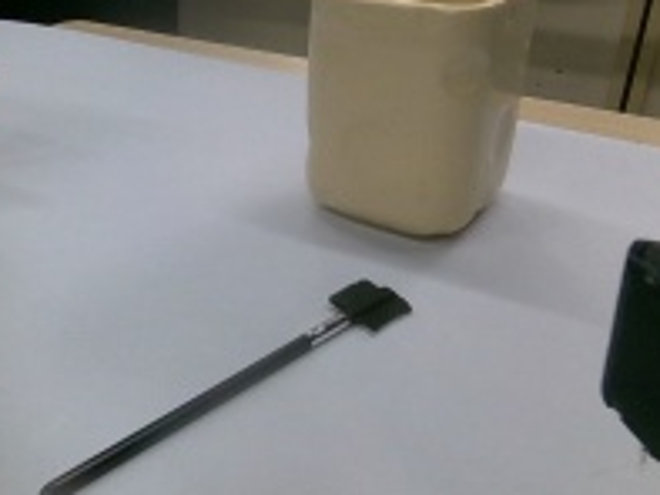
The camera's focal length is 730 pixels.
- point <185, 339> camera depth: 28.4 centimetres.
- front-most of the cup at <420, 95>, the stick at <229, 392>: The stick.
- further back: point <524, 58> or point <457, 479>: Point <524, 58>.
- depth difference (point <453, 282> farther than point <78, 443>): 9.6 centimetres.
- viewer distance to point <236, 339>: 28.6 centimetres.
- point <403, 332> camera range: 29.8 centimetres.
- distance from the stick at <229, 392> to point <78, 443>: 5.5 centimetres.
